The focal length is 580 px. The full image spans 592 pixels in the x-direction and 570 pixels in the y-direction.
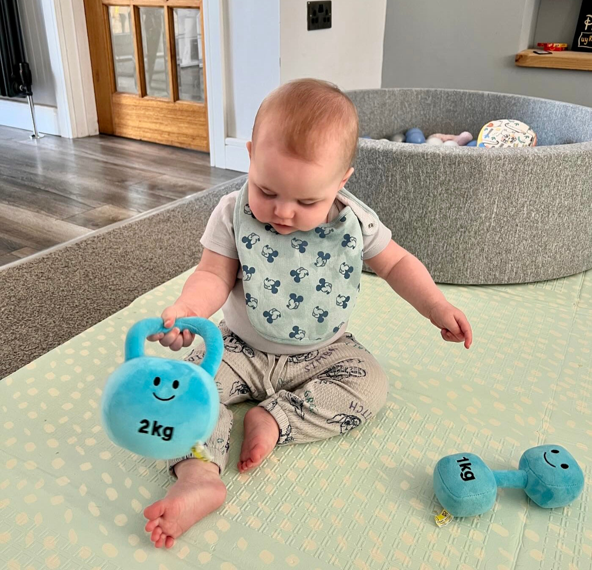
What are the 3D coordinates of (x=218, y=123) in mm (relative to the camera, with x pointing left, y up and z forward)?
(312, 646, 2344)

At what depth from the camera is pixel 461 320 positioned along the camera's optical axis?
837 millimetres

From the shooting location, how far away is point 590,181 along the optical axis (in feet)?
4.06

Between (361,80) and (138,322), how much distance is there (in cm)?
207

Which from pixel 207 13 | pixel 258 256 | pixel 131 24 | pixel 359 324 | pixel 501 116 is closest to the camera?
pixel 258 256

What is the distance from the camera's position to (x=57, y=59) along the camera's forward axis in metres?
2.65

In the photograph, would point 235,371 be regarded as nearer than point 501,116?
Yes

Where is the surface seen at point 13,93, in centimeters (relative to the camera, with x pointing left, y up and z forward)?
(129, 87, 266)

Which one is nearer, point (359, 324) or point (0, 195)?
point (359, 324)

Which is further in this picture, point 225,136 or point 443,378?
point 225,136

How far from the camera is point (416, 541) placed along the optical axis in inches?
27.6

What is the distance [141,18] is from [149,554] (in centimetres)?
239

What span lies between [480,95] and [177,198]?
1.05 m

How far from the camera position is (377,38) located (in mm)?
2439

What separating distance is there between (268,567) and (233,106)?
1.93 metres

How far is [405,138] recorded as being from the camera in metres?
1.87

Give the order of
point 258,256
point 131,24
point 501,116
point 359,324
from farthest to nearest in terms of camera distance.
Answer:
1. point 131,24
2. point 501,116
3. point 359,324
4. point 258,256

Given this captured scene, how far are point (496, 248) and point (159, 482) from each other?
857mm

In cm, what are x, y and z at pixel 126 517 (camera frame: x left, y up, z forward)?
(21, -29, 72)

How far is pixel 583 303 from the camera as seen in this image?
4.08 feet

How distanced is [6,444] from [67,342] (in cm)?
27

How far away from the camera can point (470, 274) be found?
1.30 metres

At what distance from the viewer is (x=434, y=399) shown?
3.10ft
